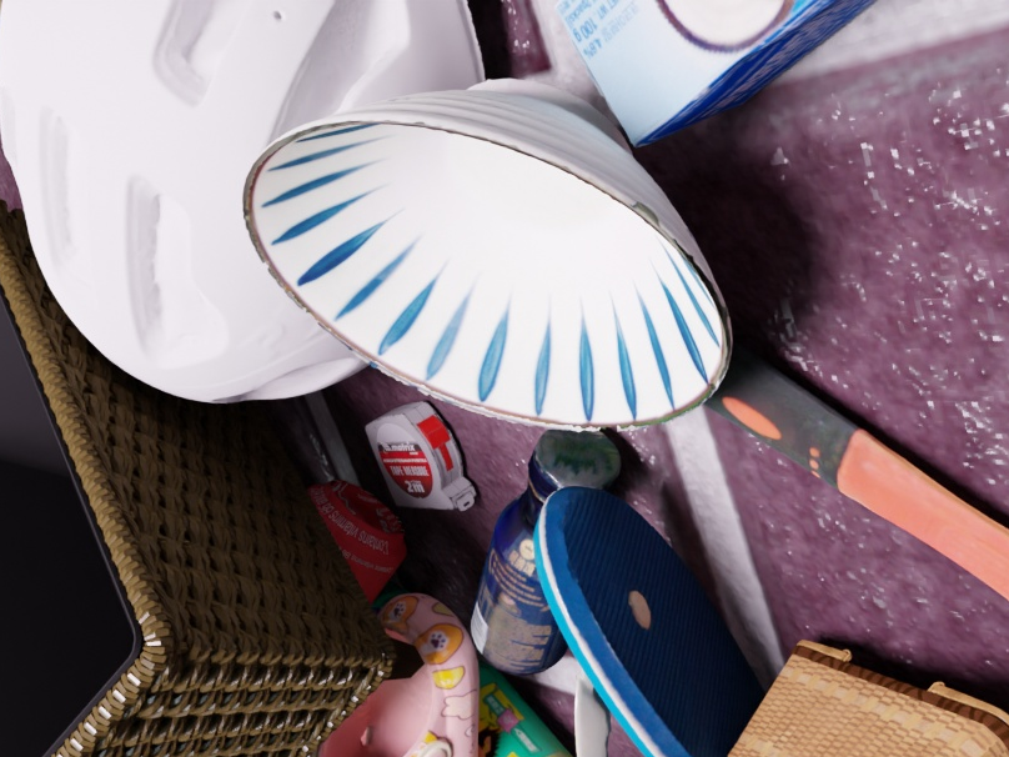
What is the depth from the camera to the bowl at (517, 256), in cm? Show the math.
Edges: (258, 253), (703, 256)
Physical size across the line of sight ~ 16.0 cm
Size in the image = sqrt((703 - 258)**2 + (256 - 253)**2) = 445 px
Focal length ~ 1150 px
Distance from the camera = focal length * physical size / size in the image = 1150 * 16.0 / 445 = 41.3 cm
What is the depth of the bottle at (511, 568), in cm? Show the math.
Edges: (580, 431), (504, 672)
Physical size across the line of sight ~ 12.5 cm
Size in the image = sqrt((580 - 504)**2 + (672 - 431)**2) = 253 px
Distance from the camera = focal length * physical size / size in the image = 1150 * 12.5 / 253 = 56.8 cm
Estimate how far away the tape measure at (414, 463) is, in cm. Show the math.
Edges: (410, 403), (451, 510)
Physical size across the line of sight ~ 6.5 cm
Size in the image = sqrt((451 - 410)**2 + (510 - 403)**2) = 115 px
Distance from the camera = focal length * physical size / size in the image = 1150 * 6.5 / 115 = 65.0 cm
